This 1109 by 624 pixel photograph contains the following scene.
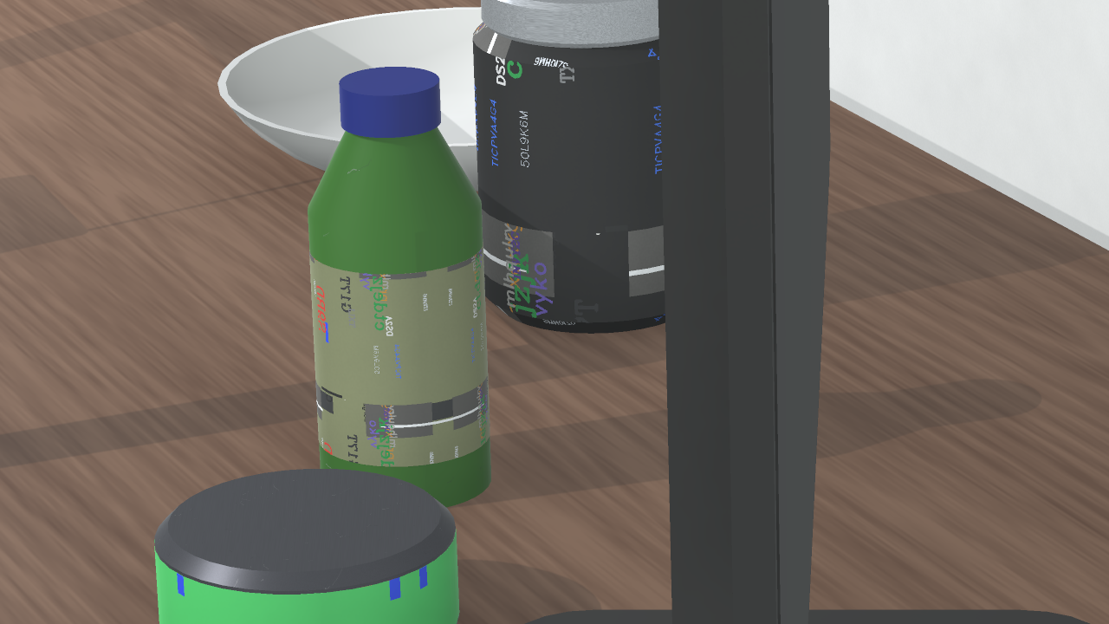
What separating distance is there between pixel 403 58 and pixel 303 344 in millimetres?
270

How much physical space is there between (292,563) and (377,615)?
0.027 metres

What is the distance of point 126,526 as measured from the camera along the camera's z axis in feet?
4.664

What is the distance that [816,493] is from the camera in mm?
1430

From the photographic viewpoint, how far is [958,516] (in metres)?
1.410

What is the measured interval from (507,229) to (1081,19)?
0.454 m

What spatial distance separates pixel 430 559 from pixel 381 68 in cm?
18.0

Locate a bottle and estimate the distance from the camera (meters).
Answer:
[399,294], 1.402 meters

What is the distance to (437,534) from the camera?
131.9cm

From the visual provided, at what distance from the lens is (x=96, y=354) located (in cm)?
156.5

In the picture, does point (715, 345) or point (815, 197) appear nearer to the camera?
point (715, 345)

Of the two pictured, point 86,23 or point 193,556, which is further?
point 86,23

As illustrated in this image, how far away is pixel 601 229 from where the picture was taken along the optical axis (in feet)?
5.090

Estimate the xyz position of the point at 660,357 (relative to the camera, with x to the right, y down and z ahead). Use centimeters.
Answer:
(3.5, 1.5, 154.7)

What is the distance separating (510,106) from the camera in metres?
1.548

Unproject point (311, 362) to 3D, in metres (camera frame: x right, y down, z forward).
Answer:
(-0.080, 0.017, 1.552)

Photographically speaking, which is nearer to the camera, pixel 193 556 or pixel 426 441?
pixel 193 556

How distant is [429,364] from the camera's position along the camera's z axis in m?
1.411
